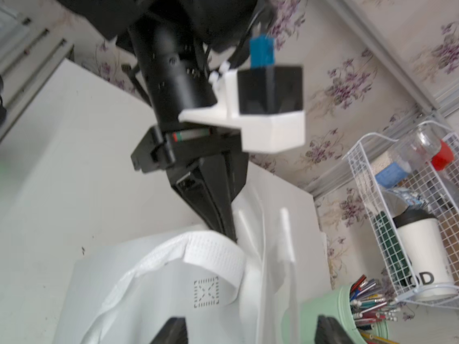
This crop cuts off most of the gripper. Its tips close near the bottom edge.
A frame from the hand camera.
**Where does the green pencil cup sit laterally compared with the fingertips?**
right 139 mm

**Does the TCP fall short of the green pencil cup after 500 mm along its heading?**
no

